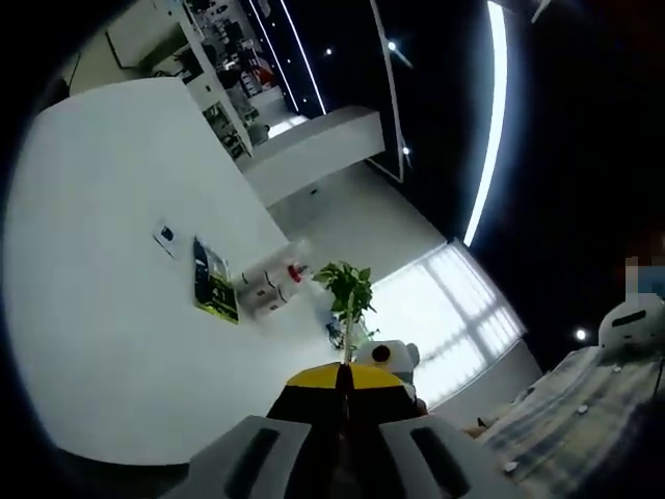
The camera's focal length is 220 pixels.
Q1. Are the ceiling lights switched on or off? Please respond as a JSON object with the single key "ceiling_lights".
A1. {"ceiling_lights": "on"}

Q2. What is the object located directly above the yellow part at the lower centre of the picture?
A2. It is a plant with green leaves.

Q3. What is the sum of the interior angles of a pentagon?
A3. The interior angles of a pentagon sum to 540 degrees.

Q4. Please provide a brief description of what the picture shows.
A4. The picture shows a tilted, wide-angle view from a gripper of an indoor room with a white table holding several items, a green plant, a bright window, and a person in a plaid shirt at the right.

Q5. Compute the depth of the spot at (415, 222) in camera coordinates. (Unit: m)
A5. 3.05 metres

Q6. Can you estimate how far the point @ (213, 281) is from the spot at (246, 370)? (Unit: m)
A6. 0.16 metres

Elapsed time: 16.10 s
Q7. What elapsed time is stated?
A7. The stated elapsed time is 16.10 s.

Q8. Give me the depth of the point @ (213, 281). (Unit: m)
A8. 0.34 metres

